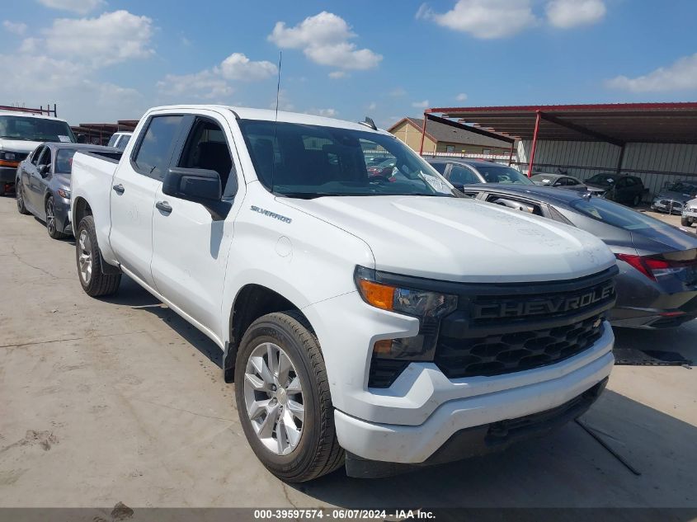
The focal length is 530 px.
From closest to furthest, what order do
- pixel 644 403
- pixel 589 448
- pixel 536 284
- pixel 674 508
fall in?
pixel 536 284 → pixel 674 508 → pixel 589 448 → pixel 644 403

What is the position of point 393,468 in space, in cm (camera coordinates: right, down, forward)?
(19, 90, 230)

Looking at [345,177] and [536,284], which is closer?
[536,284]

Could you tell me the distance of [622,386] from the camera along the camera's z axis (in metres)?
4.32

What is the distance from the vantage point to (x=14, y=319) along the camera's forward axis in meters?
4.78

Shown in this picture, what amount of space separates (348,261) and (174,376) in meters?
2.25

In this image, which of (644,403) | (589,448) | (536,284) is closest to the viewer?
(536,284)

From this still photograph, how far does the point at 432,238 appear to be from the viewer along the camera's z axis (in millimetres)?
2373

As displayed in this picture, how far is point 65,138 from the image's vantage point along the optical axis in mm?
13430

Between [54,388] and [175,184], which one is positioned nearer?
[175,184]

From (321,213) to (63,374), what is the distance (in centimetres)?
247

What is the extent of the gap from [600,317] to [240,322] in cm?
202

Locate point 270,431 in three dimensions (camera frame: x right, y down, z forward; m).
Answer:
(-0.41, 0.90, 2.78)

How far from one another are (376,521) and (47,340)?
3.23 m

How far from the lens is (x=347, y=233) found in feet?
7.68

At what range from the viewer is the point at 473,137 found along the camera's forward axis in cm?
5606

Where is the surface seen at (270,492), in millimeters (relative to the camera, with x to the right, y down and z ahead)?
(-398, 1176, 2682)

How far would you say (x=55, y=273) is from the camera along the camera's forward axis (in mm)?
6406

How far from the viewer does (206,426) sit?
3.26 m

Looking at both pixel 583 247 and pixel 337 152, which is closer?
pixel 583 247

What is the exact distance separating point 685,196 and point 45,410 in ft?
83.2

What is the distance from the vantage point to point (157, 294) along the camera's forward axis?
4137 mm

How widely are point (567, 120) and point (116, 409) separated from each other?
24.7 m
